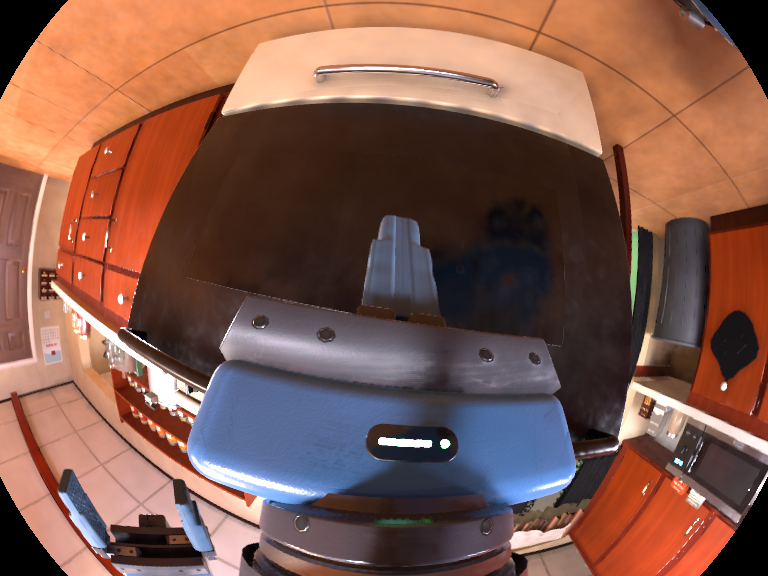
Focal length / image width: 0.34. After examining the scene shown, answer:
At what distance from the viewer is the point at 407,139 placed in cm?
31.3

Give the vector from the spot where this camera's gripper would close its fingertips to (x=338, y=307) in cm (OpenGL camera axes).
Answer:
(-5.4, -5.0, -10.9)

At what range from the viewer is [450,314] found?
0.251 meters

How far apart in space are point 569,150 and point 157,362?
25.23 inches

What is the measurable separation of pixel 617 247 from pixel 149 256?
0.720m

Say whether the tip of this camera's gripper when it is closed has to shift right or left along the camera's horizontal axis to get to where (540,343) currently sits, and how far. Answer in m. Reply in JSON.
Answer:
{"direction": "right", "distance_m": 0.044}

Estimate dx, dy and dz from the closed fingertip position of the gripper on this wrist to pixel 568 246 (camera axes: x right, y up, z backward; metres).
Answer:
(0.224, 0.022, -0.112)

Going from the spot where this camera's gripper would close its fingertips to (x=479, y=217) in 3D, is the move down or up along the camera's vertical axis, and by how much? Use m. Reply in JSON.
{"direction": "up", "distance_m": 0.051}

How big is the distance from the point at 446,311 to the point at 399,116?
293 mm

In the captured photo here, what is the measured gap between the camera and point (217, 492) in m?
1.157

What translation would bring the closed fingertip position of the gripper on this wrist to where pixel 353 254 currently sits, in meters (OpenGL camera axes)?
(-0.040, 0.006, -0.122)

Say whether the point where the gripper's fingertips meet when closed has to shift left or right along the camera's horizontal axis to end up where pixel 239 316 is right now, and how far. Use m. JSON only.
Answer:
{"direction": "left", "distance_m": 0.045}

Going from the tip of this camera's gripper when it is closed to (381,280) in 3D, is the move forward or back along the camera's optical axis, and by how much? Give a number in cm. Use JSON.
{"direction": "back", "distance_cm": 5.5}

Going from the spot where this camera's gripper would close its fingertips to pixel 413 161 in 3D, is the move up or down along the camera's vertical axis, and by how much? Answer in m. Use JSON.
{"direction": "up", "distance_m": 0.132}

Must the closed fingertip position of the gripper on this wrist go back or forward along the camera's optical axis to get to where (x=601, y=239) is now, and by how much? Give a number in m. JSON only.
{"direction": "forward", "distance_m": 0.112}

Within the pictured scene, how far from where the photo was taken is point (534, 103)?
0.311 meters

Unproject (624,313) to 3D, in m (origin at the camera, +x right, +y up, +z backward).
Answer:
(0.319, -0.034, -0.235)

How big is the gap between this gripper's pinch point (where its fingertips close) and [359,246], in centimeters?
12.9

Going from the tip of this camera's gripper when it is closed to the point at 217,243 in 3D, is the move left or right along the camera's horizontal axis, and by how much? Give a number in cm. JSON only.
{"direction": "left", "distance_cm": 22.8}

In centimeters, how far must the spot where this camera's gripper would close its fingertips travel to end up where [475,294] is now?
14.0
